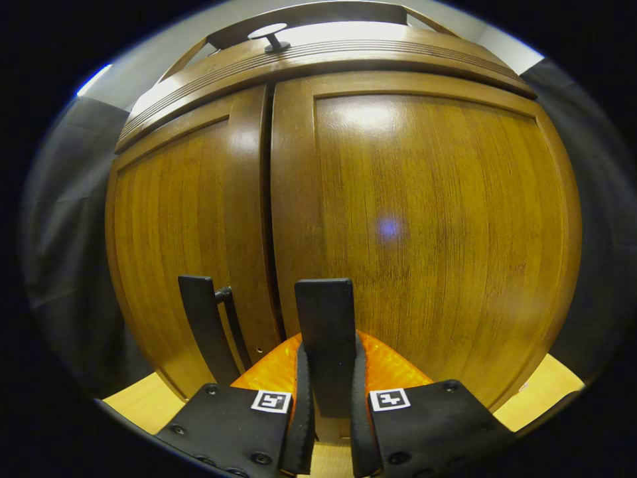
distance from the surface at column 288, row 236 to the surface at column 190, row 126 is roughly 158 millimetres
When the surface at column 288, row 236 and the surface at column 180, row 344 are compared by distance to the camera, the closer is the surface at column 288, row 236.
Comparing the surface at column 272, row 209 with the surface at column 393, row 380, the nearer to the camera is the surface at column 393, row 380.
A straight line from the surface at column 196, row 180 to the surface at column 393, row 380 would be 202 millimetres long.
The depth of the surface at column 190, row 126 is 146 millimetres.
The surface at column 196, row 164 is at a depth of 150 millimetres.
